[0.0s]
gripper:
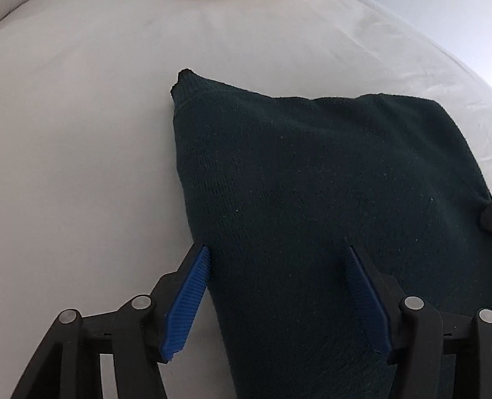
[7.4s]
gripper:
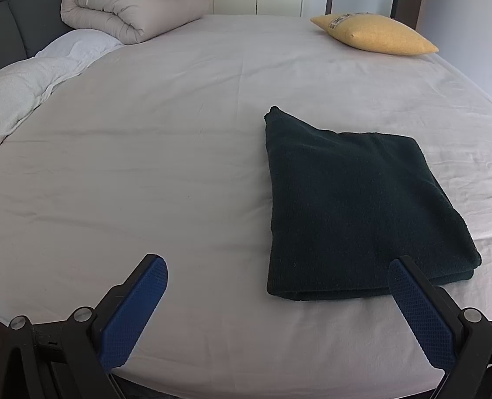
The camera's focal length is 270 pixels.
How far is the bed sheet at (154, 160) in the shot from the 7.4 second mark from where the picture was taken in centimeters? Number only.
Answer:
40.1
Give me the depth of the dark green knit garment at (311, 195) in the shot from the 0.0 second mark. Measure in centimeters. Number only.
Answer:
13.9
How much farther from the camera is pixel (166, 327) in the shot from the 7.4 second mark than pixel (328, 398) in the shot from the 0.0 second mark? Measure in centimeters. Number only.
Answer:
14.9
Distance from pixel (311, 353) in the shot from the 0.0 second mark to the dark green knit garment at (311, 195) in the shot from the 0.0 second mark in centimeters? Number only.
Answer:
7.9
